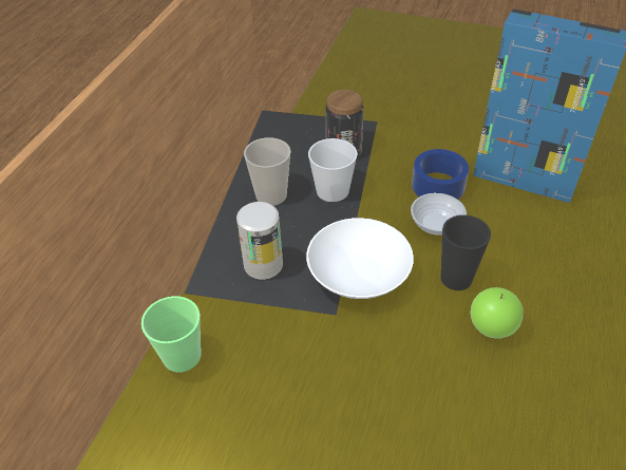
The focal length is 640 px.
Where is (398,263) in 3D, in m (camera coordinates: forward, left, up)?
(1.066, -0.142, -0.047)

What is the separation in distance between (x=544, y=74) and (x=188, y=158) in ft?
3.078

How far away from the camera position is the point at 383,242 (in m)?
1.097

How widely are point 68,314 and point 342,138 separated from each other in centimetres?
65.3

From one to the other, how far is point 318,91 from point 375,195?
14.36 inches

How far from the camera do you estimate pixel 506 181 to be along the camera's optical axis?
1.214 m

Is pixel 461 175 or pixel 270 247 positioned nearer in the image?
pixel 270 247

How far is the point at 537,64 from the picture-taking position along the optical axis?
1.035m

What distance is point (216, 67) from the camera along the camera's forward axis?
171.2cm

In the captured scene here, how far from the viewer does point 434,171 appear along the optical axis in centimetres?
124.9

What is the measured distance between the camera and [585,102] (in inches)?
40.98

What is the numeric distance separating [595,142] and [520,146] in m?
0.258

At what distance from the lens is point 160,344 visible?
88.1cm

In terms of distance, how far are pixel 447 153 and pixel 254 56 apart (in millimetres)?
930

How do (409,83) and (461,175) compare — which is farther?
(409,83)

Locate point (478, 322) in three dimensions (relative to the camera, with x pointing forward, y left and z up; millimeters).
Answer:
(951, -246, -130)

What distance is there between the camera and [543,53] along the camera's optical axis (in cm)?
101.8

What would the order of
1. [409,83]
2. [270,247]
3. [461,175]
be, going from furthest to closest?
1. [409,83]
2. [461,175]
3. [270,247]

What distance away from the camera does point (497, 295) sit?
948mm

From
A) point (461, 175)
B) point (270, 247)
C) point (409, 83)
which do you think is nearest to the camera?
point (270, 247)

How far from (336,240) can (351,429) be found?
1.117ft

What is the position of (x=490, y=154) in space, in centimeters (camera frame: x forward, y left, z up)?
(119.0, -32.8, 14.8)
